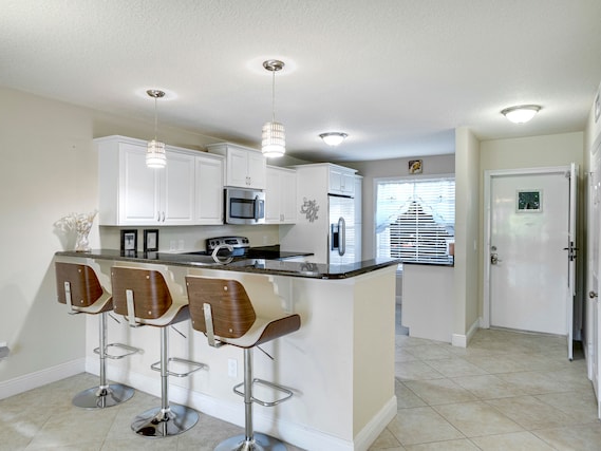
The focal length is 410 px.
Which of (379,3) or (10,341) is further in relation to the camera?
(10,341)

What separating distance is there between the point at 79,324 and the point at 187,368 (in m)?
1.36

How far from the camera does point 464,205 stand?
4494 mm

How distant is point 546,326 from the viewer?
4984 mm

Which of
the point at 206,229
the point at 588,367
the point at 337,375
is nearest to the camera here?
the point at 337,375

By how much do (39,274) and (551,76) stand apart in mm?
4240

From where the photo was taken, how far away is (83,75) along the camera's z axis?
2.87 m

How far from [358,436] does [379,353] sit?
0.52 meters

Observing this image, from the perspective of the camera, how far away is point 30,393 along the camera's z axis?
3.24 m

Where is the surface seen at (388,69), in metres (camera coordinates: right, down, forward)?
(0.59, -1.05, 2.78)

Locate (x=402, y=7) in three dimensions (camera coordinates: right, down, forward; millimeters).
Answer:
(493, -1048, 1987)

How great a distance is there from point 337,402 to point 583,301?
12.4 feet

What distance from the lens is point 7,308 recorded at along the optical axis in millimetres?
3198

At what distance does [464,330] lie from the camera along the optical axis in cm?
448

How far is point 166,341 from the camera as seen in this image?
2771mm

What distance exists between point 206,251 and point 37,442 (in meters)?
2.63

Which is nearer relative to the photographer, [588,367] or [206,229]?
[588,367]

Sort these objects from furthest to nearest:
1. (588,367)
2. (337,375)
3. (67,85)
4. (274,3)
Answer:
(588,367) > (67,85) > (337,375) > (274,3)

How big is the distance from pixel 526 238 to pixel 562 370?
1.78 metres

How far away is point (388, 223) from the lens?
6967 mm

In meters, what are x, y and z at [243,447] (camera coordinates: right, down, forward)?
(-0.33, 1.28, 2.37)

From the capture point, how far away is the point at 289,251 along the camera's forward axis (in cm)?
613

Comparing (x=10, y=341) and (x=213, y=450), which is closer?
(x=213, y=450)
